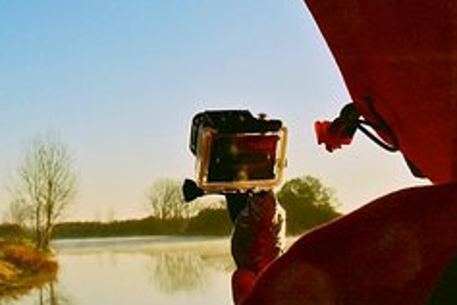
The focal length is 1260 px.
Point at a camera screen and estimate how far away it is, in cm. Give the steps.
Pixel: (243, 159)
Edge pixels: (207, 165), (276, 153)
Apparent span = √((276 - 207)² + (165 - 153)²) = 70 px
Real span ≈ 5.0 cm
Distance = focal length × real span / apparent span = 1260 × 5.0 / 70 = 90.0 cm
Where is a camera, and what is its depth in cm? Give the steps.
Pixel: (238, 151)
Edge pixels: (189, 145), (286, 157)
Apparent span = √((286 - 189)² + (157 - 145)²) = 98 px
Real span ≈ 6.9 cm
Distance = focal length × real span / apparent span = 1260 × 6.9 / 98 = 88.7 cm
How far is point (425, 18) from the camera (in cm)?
72.1
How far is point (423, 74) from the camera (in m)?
0.722
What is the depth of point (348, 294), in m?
0.703
